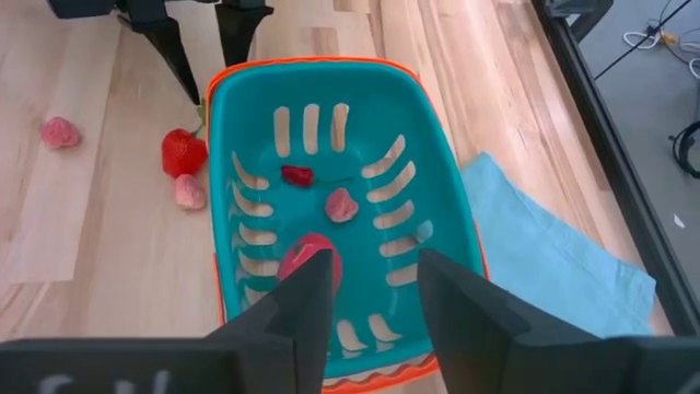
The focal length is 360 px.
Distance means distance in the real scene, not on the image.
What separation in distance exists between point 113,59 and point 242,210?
0.713 feet

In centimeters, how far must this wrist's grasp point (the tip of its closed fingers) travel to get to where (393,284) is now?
20.3

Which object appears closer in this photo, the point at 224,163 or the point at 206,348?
the point at 206,348

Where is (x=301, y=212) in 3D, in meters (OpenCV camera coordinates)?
(-0.041, 0.012, 0.320)

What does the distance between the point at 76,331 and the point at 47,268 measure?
5.5 centimetres

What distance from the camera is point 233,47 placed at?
0.298 meters

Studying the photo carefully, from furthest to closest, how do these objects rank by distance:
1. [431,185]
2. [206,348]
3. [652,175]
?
[652,175], [431,185], [206,348]

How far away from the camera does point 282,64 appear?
10.74 inches

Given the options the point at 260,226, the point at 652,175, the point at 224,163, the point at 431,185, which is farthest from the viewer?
the point at 652,175

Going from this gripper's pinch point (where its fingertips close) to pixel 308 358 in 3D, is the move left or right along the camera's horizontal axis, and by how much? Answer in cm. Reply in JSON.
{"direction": "left", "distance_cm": 1.8}

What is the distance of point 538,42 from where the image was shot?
47.0cm

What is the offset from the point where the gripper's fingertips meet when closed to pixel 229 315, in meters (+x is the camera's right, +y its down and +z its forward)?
(-0.074, 0.044, 0.081)

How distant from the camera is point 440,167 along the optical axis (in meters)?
0.261

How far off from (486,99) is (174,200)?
0.351 meters

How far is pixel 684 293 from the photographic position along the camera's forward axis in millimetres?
340

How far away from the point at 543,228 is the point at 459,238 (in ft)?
0.541

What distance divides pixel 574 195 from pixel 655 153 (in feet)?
5.905

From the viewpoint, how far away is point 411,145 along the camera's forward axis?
0.293m

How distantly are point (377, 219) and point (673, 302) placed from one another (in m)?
0.299

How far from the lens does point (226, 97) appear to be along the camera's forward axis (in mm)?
249

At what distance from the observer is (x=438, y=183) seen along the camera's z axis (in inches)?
10.45

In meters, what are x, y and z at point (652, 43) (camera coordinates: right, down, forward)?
(1.743, -0.891, 2.008)

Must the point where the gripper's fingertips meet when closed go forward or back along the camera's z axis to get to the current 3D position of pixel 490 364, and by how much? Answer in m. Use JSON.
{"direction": "back", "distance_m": 0.045}

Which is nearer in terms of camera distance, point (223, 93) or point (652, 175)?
point (223, 93)

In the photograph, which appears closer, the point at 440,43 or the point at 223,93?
the point at 223,93

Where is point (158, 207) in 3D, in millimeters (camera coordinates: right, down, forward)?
(-162, 7, 301)

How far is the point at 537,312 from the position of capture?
0.217 ft
